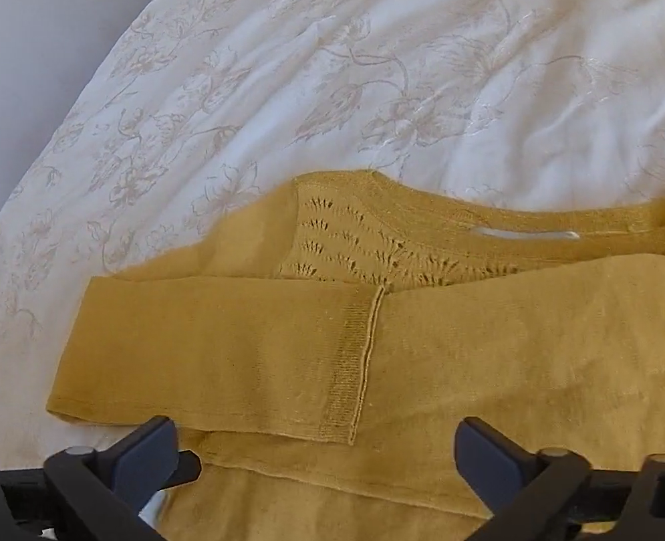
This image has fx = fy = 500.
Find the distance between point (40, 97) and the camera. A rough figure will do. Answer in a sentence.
The estimated depth of point (40, 97) from the camera is 128 centimeters.
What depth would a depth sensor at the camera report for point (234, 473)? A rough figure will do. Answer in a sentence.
The distance from the camera to point (234, 473) is 26 centimeters.
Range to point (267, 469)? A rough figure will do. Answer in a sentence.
Relative to the camera, point (267, 469) sits at a depth of 25 centimeters.
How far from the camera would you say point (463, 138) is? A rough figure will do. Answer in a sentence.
The depth of point (463, 138) is 30 centimeters.
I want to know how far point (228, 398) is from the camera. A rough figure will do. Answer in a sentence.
Relative to the camera, point (228, 398) sits at a depth of 29 centimeters.
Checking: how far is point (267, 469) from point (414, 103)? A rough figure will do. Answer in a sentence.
distance from point (267, 469) to point (414, 103) is roughly 26 centimeters
